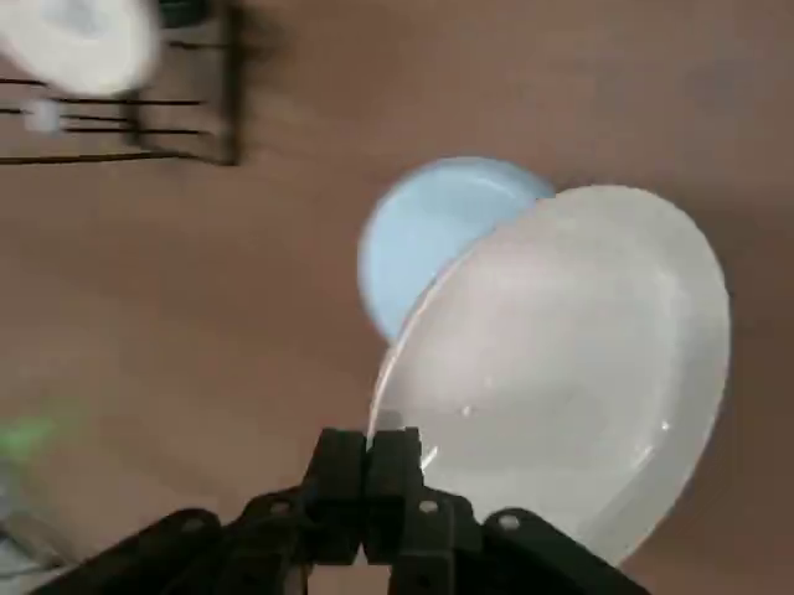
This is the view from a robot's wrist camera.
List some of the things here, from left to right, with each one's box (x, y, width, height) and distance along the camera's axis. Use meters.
- black wire rack: [0, 0, 246, 166], 0.471 m
- light blue plate: [359, 157, 196, 185], 0.350 m

